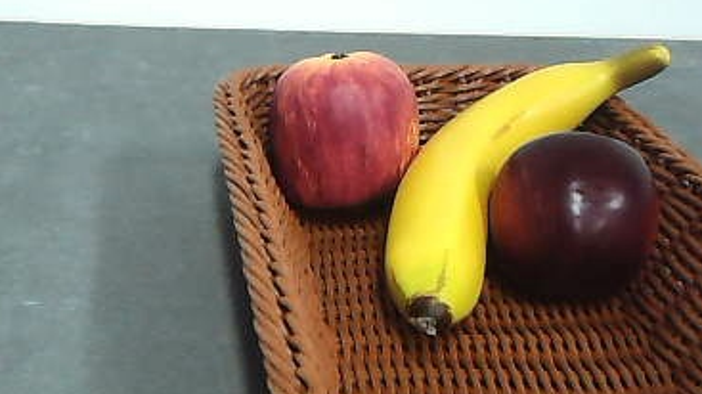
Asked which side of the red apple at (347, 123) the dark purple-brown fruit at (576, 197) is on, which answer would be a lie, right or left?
Left
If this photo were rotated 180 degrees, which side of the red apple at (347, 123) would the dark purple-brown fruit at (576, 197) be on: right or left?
Left
